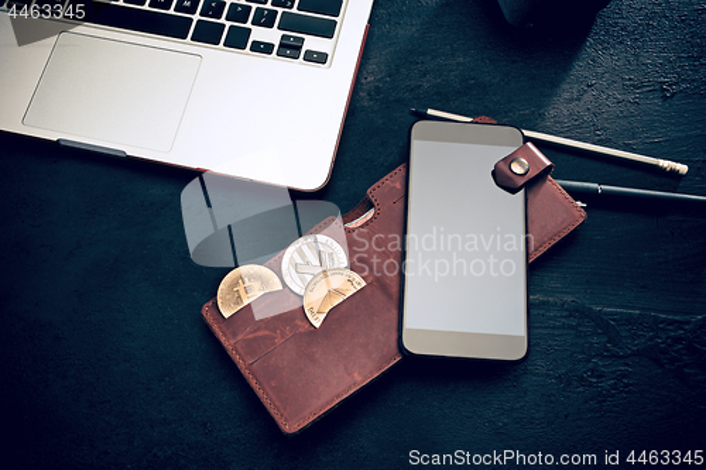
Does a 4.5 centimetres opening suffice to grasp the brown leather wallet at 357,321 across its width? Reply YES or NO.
NO
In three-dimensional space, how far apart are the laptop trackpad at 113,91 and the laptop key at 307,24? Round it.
13 centimetres
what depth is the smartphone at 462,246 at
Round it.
31 centimetres
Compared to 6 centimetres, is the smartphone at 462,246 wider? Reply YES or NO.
YES
